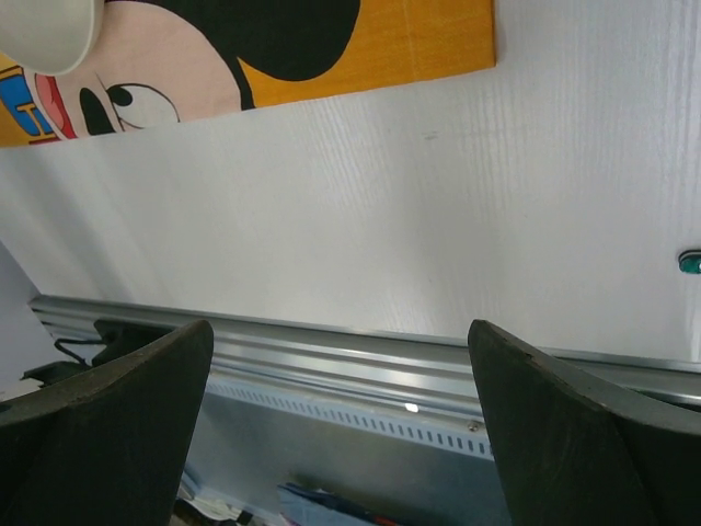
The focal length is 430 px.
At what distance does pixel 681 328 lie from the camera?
0.892 ft

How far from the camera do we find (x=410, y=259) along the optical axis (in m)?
0.336

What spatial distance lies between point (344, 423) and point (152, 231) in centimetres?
31.0

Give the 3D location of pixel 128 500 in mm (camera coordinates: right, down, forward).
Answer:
(-48, 50, 91)

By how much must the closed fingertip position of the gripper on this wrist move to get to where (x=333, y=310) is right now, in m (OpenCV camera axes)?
(-0.012, 0.022, 0.261)

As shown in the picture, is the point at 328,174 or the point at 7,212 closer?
the point at 328,174

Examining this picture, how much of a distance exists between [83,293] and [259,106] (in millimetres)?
493

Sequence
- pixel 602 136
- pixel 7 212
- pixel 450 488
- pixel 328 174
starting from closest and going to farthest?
pixel 602 136 < pixel 328 174 < pixel 450 488 < pixel 7 212

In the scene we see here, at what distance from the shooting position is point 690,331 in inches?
10.64

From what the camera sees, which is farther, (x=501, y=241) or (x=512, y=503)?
(x=501, y=241)

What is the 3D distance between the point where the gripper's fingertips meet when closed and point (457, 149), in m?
0.168

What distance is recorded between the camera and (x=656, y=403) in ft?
0.263

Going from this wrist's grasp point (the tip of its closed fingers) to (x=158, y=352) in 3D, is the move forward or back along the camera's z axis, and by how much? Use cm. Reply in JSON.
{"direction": "back", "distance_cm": 4.2}

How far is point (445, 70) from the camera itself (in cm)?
24.3

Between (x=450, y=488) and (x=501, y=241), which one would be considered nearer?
(x=501, y=241)

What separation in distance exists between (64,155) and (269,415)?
0.401 meters

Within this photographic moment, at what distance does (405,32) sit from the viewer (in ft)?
0.790

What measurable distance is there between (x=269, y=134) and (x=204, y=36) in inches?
3.09

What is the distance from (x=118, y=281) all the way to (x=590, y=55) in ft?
1.874

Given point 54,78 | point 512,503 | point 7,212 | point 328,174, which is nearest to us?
point 512,503

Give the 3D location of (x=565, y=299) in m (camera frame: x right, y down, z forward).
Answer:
(0.150, 0.023, 0.297)

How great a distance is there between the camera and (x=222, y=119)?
33.6cm

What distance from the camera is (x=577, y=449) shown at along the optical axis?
0.263 ft

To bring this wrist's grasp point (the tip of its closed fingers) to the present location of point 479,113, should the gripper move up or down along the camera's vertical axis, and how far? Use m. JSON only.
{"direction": "up", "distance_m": 0.110}

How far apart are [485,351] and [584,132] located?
166mm

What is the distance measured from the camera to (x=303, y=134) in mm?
312

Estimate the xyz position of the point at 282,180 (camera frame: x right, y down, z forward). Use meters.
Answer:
(-0.055, -0.069, 0.345)
